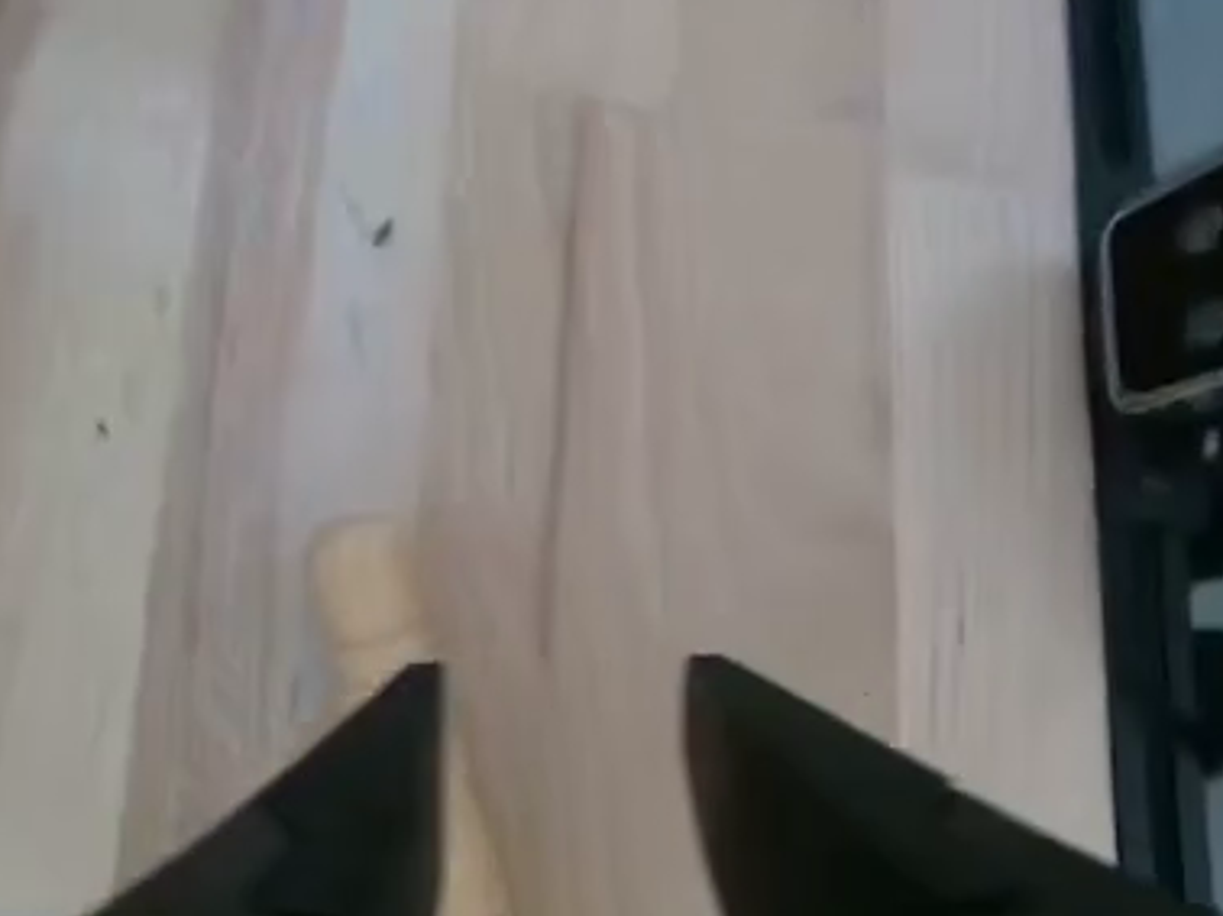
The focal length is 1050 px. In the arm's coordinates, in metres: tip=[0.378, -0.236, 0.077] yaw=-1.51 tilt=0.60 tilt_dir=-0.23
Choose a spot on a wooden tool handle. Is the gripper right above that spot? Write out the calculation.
Wooden tool handle: at (370, 593)
Going straight down, the gripper lands at: (434, 720)
Error right in the picture ≈ -0.012 m
Error up in the picture ≈ 0.023 m
Picture right, in the arm's axes = (cos(yaw), sin(yaw)) = (cos(-1.51), sin(-1.51)) = (0.061, -0.998)
Picture up, in the arm's axes = (-sin(yaw), cos(yaw)) = (0.998, 0.061)
Move = error right * picture right + error up * picture up = -0.012 * (0.061, -0.998) + 0.023 * (0.998, 0.061) = (0.022, 0.013) m
New position = tip + move = (0.378, -0.236) + (0.022, 0.013) = (0.400, -0.223) m
Distance to move = sqrt(0.022^2 + 0.013^2) = 0.026 m
Lined up (within 0.02 m)? 0.026 >= 0.02, so no
